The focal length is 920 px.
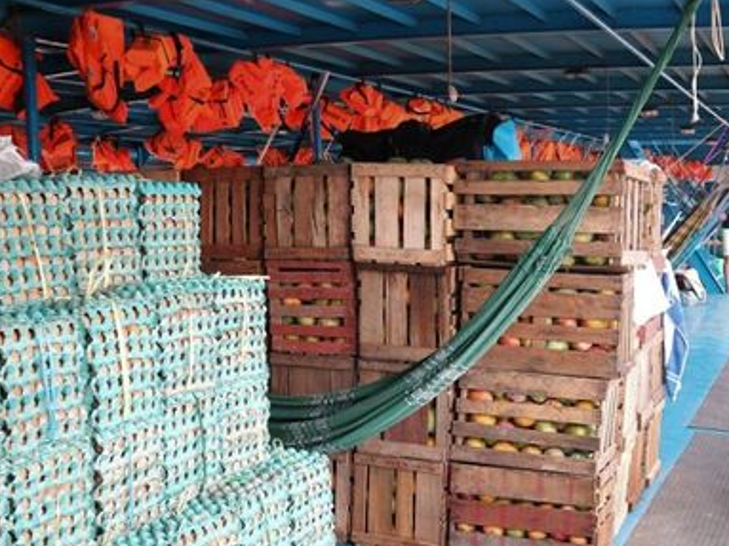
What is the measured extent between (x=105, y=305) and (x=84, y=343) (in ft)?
0.56

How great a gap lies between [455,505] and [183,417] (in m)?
2.11

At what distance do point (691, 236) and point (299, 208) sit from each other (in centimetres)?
1014

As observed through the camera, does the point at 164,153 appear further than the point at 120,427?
Yes

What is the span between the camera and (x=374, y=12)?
848 centimetres

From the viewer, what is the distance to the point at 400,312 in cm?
514

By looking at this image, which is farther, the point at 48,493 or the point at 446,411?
the point at 446,411

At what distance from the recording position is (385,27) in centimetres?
899

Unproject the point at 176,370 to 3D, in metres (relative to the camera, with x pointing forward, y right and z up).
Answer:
(3.37, -0.68, -0.35)

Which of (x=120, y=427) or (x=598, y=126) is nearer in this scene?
(x=120, y=427)

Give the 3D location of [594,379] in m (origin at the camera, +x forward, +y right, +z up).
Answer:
(4.73, 1.20, -0.56)

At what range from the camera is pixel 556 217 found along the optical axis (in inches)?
185

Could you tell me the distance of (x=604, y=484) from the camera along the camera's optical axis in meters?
4.81

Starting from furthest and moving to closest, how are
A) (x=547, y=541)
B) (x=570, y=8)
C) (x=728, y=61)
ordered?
(x=728, y=61)
(x=570, y=8)
(x=547, y=541)

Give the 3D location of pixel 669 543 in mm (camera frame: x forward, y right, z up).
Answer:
(5033, 1722, -1527)

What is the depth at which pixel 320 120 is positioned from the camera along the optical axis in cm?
1171

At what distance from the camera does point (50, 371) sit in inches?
112

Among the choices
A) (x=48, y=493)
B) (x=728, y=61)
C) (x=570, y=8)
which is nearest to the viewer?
(x=48, y=493)

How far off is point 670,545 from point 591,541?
0.63 m

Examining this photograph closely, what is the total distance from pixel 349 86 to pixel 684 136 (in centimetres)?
1103

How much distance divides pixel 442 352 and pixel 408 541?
4.05 feet

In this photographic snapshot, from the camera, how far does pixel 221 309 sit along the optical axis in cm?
362

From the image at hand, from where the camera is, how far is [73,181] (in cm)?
320
